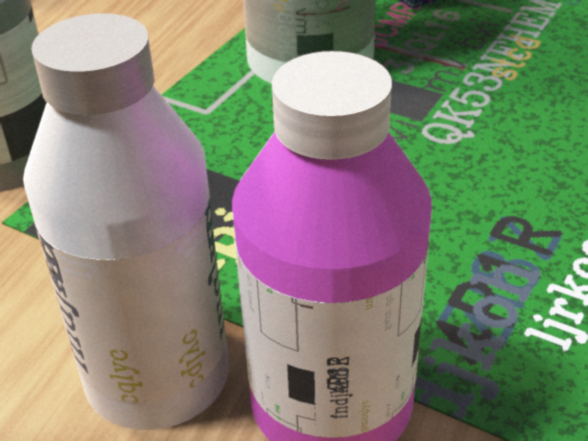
Which one is closer up, the spot at (120, 106) or the spot at (386, 411)?
Answer: the spot at (120, 106)
How far is the bottle at (126, 226) from me, looking through this camera (inches)?
Answer: roughly 9.4 inches
What's the camera depth reading for the spot at (76, 75) (inches)?
Answer: roughly 8.6 inches
i need the depth for the spot at (549, 109)
Give it in inches.
Answer: roughly 17.0 inches
